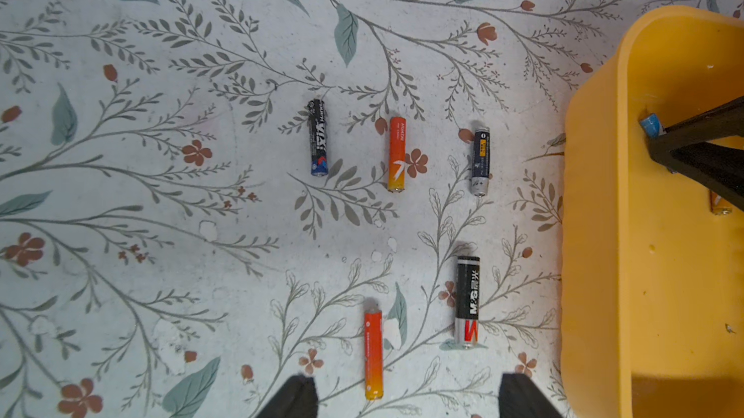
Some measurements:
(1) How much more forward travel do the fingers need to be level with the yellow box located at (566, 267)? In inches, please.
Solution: 4 in.
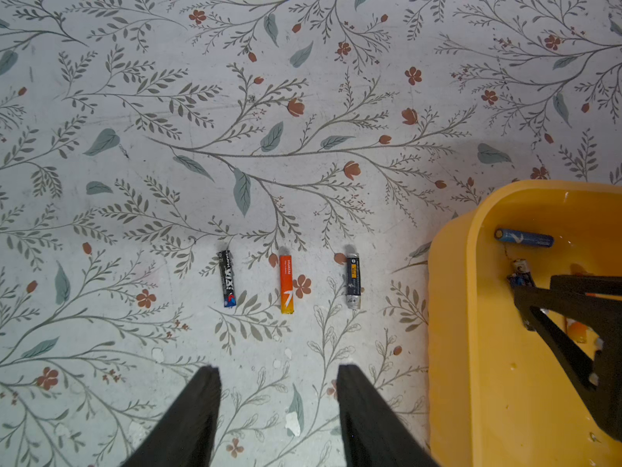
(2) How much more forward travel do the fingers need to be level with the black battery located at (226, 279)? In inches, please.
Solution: 4 in.
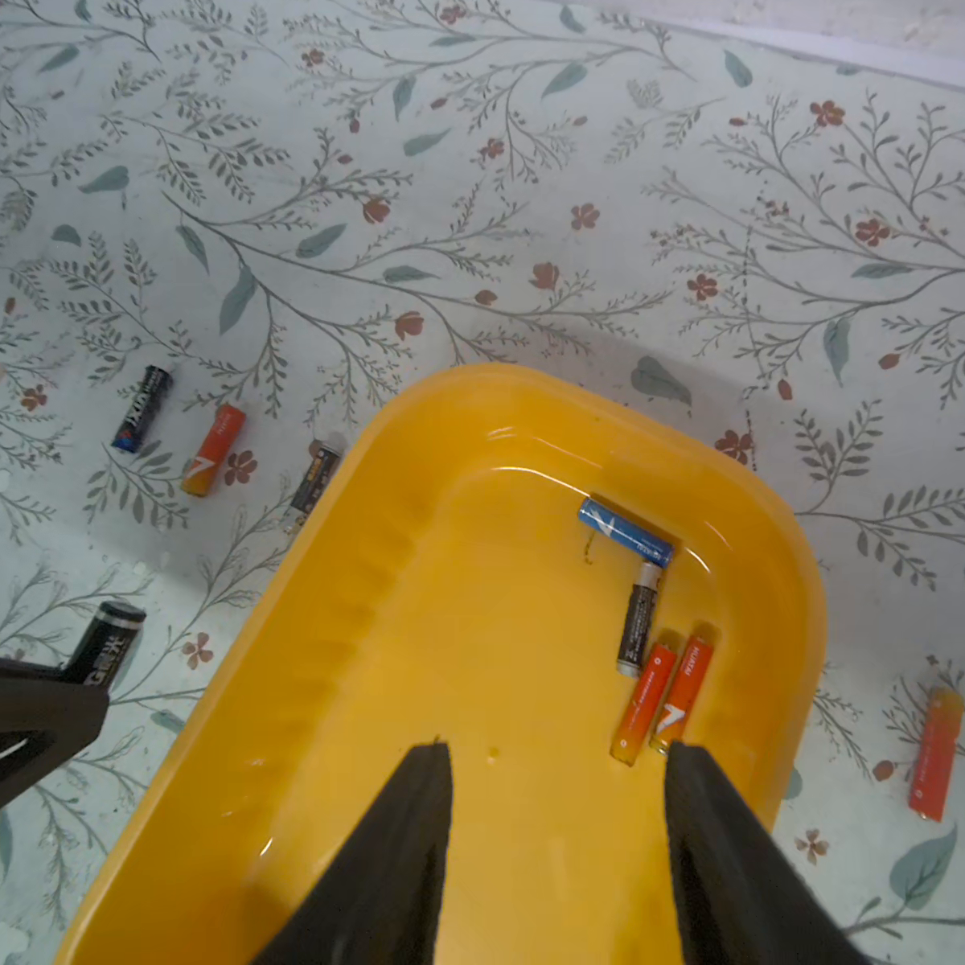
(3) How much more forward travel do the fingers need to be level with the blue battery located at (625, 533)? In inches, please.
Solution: 5 in.
